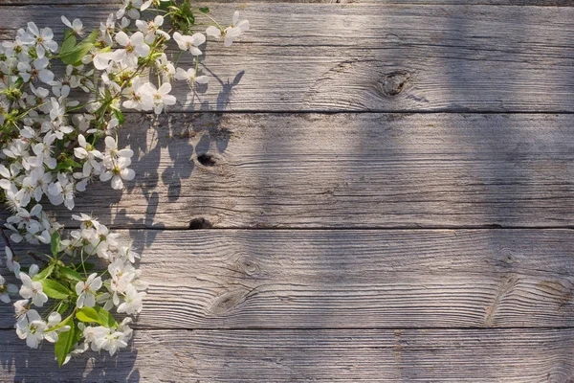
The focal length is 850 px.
Work out how far the cherry blossom flower @ (x=32, y=328) is from the camera's viewpoint. [centimetres]
=> 67.4 cm
The cherry blossom flower @ (x=32, y=328) — how wide is it in reality? [centimetres]
=> 2.9 cm
How long is the white blossom @ (x=88, y=291) in reality? [centimetres]
=> 2.9 cm
Find the depth of the white blossom @ (x=88, y=291). [centimetres]
=> 67.6 cm
Distance of the green leaf @ (x=65, y=341) relative to the white blossom @ (x=88, y=291)? [centimetres]
=> 4.5 cm
Estimate the distance from the camera to the green leaf @ (x=65, y=341). [centimetres]
=> 68.1 cm
